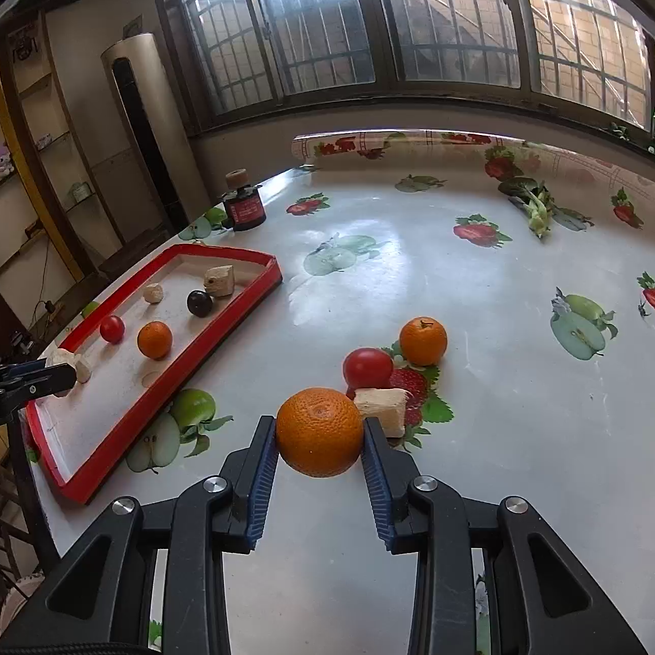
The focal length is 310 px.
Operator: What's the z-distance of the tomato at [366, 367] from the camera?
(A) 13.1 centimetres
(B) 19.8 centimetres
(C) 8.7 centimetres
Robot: B
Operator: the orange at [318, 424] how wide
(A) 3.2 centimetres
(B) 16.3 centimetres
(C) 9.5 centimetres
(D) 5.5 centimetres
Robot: A
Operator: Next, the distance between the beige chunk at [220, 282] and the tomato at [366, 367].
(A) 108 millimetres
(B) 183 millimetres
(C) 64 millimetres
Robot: B
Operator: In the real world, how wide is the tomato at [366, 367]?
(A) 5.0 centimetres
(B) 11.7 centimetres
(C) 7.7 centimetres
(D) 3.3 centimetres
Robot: D
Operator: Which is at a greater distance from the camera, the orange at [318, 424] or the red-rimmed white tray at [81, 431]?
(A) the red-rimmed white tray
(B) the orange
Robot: A
